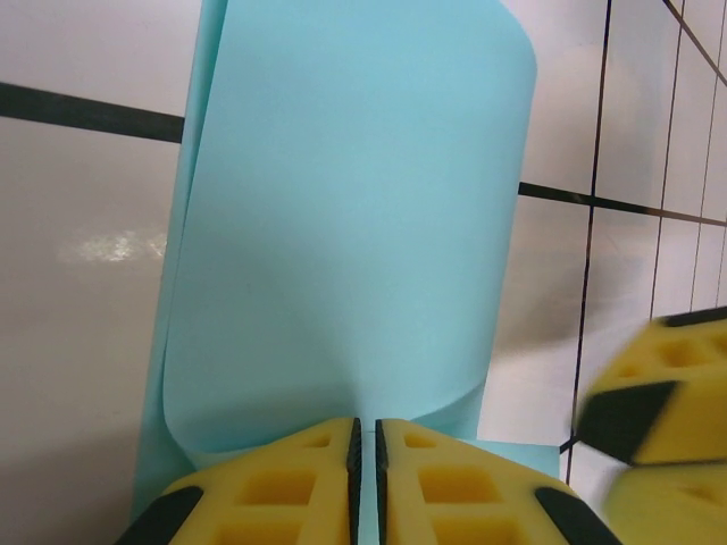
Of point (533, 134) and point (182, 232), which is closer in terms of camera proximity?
point (182, 232)

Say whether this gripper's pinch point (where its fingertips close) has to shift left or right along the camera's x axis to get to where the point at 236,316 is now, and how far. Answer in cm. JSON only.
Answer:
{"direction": "left", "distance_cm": 2.3}

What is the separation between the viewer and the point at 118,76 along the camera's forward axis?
6.1cm

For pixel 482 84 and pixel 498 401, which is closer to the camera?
pixel 482 84

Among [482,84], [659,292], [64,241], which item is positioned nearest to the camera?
[64,241]

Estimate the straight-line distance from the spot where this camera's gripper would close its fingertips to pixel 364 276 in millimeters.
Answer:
34

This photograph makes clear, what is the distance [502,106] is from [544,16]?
1.52 inches

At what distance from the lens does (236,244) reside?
75mm

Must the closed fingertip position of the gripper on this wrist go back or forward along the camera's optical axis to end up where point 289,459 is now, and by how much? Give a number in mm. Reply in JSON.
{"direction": "back", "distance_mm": 21}

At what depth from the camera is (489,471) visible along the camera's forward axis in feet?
0.226

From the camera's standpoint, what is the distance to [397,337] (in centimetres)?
10.5

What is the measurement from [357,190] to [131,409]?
0.056m

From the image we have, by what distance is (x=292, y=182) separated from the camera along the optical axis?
81mm

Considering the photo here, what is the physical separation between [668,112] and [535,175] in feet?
0.495

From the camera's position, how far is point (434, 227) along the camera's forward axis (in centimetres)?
11.0

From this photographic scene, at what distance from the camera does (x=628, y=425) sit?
0.369 feet

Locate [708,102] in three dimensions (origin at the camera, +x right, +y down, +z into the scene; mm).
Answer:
(228, -113, 292)

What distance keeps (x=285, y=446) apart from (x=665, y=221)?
0.260 meters

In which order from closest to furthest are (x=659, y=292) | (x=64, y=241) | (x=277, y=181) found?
(x=64, y=241) < (x=277, y=181) < (x=659, y=292)

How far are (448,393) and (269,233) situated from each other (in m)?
0.070

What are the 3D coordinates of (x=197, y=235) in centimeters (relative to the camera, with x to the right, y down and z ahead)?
(-2.6, -0.6, 7.1)

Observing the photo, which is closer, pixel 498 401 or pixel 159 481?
pixel 159 481

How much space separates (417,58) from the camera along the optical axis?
0.099m

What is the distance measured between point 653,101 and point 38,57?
0.822 feet

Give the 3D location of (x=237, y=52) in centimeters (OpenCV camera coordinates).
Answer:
(-2.0, -3.6, 7.2)

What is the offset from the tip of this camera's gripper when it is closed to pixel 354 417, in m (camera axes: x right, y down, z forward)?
(-0.003, -0.003, 0.005)

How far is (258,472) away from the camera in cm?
7.0
